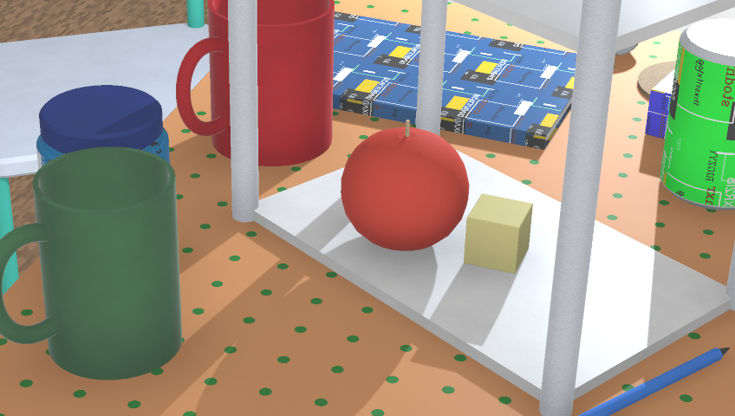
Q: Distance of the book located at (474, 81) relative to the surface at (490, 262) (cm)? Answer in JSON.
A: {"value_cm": 26.8}
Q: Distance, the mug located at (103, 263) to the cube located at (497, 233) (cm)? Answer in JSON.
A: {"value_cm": 24.5}
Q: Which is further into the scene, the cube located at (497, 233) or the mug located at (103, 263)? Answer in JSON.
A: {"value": "cube"}
